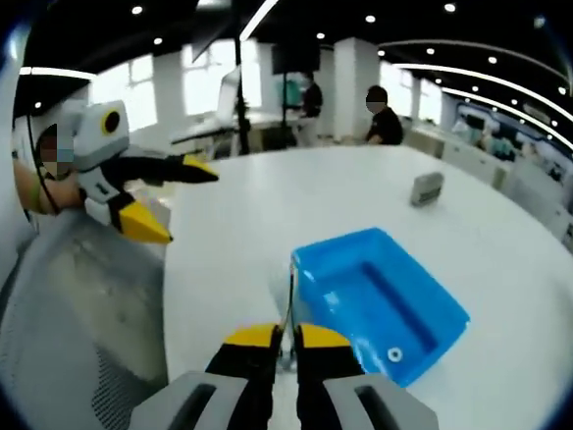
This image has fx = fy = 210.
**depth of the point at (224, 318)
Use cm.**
19.9 cm.

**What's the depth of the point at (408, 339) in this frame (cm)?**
16.1 cm.

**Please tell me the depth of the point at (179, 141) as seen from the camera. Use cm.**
65.8 cm.

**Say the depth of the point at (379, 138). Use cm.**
177.2 cm.

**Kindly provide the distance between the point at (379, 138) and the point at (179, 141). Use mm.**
1764 mm.

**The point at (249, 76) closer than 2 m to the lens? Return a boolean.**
False

